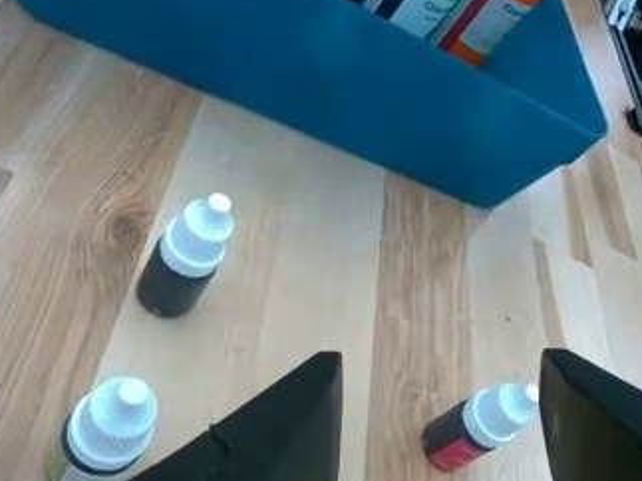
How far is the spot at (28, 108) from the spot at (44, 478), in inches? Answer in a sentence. It comes to 5.0 inches.
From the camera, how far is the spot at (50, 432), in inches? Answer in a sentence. It's about 6.8 inches away.
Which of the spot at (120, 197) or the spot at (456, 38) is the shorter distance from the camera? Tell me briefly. The spot at (120, 197), it seems.
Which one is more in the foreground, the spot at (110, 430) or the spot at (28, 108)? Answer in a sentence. The spot at (110, 430) is closer.
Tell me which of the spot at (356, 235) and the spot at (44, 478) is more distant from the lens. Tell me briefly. The spot at (356, 235), by depth.
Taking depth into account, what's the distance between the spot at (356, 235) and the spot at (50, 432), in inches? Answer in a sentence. That's roughly 5.6 inches.
